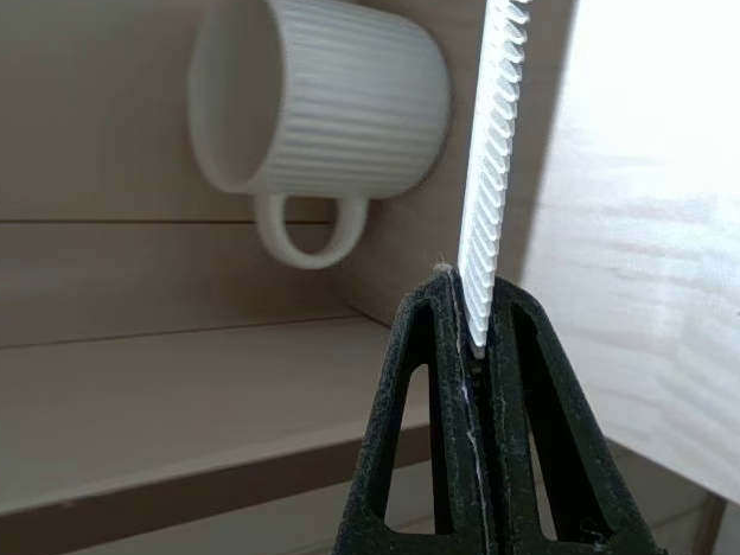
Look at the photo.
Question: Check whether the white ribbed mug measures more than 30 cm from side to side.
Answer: No

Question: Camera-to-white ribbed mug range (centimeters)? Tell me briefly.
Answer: It's roughly 32.9 cm from the lens.

